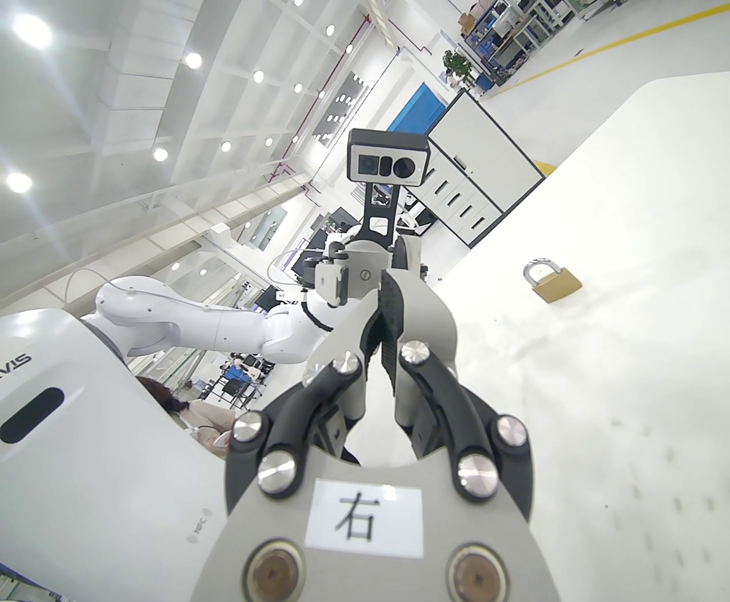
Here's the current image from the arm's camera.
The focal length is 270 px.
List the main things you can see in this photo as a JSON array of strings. ["robot gripper", "white robot arm", "padlock", "white table", "white cabinet", "camera", "ceiling lights", "green plant", "person"]
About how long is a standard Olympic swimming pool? A standard Olympic swimming pool is 50 metres long.
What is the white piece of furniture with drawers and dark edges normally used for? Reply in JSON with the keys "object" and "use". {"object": "cabinet", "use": "storing things"}
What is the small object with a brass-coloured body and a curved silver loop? It is a padlock.
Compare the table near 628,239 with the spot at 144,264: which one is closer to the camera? the table near 628,239
